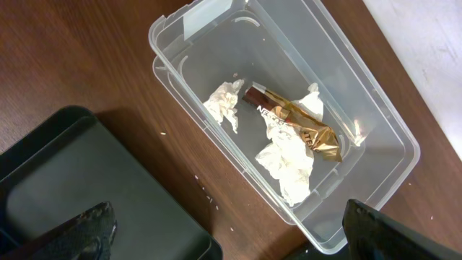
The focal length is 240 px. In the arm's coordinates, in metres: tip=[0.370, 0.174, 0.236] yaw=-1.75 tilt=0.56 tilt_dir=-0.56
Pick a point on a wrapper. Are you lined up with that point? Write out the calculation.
Wrapper: at (296, 126)
Where the gripper would land: (192, 163)
Offset right in the image ≈ 0.140 m
Offset up in the image ≈ 0.054 m
Image right, in the arm's axes = (cos(yaw), sin(yaw)) = (cos(-1.75), sin(-1.75)) = (-0.178, -0.984)
Image up, in the arm's axes = (-sin(yaw), cos(yaw)) = (0.984, -0.178)
Move = offset right * image right + offset up * image up = 0.140 * (-0.178, -0.984) + 0.054 * (0.984, -0.178) = (0.028, -0.147) m
Target = tip + move = (0.370, 0.174) + (0.028, -0.147) = (0.398, 0.027) m
Distance to move = sqrt(0.028^2 + (-0.147)^2) = 0.150 m
Lined up (within 0.02 m)? 0.150 >= 0.02, so no
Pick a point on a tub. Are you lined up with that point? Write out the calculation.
Tub: at (217, 29)
Where the gripper would land: (192, 163)
Offset right in the image ≈ 0.034 m
Offset up in the image ≈ 0.198 m
Image right, in the arm's axes = (cos(yaw), sin(yaw)) = (cos(-1.75), sin(-1.75)) = (-0.178, -0.984)
Image up, in the arm's axes = (-sin(yaw), cos(yaw)) = (0.984, -0.178)
Move = offset right * image right + offset up * image up = 0.034 * (-0.178, -0.984) + 0.198 * (0.984, -0.178) = (0.189, -0.069) m
Target = tip + move = (0.370, 0.174) + (0.189, -0.069) = (0.559, 0.105) m
Distance to move = sqrt(0.189^2 + (-0.069)^2) = 0.201 m
Lined up (within 0.02 m)? 0.201 >= 0.02, so no
